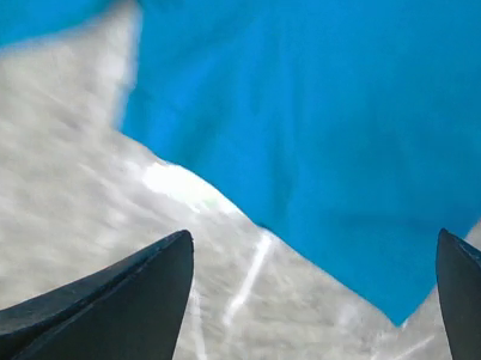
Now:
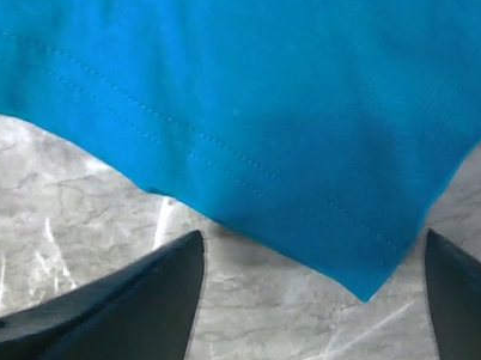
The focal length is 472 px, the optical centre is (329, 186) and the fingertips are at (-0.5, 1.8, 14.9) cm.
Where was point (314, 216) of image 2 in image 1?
[365, 256]
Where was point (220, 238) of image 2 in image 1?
[299, 266]
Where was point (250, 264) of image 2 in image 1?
[317, 289]
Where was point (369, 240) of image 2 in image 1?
[404, 277]
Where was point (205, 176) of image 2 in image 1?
[296, 217]
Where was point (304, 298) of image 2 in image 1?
[353, 322]
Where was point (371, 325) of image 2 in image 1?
[402, 352]
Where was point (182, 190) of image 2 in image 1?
[280, 226]
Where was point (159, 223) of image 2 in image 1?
[260, 250]
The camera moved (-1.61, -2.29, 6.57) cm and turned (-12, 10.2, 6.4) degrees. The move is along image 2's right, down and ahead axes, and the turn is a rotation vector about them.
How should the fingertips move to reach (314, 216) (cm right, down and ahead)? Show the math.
Same point in image 1: (365, 256)
Lens distortion: small
Without the rotation = (365, 256) rotated by (12, -10.2, -6.4) degrees = (283, 157)
Disparity in y = 157 − 216 = -59 px
Pixels from centre = 157 − 186 = -29 px
Depth = (focal length × move down − pixels from centre × move ahead) / disparity = (472 × (-2.29) − (-29) × 6.57) / (-59) = (-1080.88 − (-190.53)) / (-59) = -890.35 / (-59) = 15.1 cm
Right of the camera = (x − centre x) × depth / focal length = (314 − 329) × 15.1 / 472 = -0.5 cm
Down from the camera = (y − centre y) × depth / focal length = (216 − 186) × 15.1 / 472 = 1.0 cm
Offset = (right, down, depth) − fingertips = (-0.5, 1.0, 15.1) − (-0.5, 1.8, 14.9) = (0.0, -0.8, 0.2) cm
Between the fingers? maybe
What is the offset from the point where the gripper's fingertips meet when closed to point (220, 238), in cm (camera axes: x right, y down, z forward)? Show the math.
Same point in image 1: (299, 266)
Lens distortion: small
Without the rotation = (299, 266) rotated by (12, -10.2, -6.4) degrees = (217, 175)
Disparity in y = 175 − 238 = -63 px
Pixels from centre = 175 − 186 = -11 px
Depth = (focal length × move down − pixels from centre × move ahead) / disparity = (472 × (-2.29) − (-11) × 6.57) / (-63) = (-1080.88 − (-72.27)) / (-63) = -1008.61 / (-63) = 16.0 cm
Right of the camera = (x − centre x) × depth / focal length = (220 − 329) × 16.0 / 472 = -3.7 cm
Down from the camera = (y − centre y) × depth / focal length = (238 − 186) × 16.0 / 472 = 1.8 cm
Offset = (right, down, depth) − fingertips = (-3.7, 1.8, 16.0) − (-0.5, 1.8, 14.9) = (-3.2, 0.0, 1.1) cm
Between the fingers? maybe
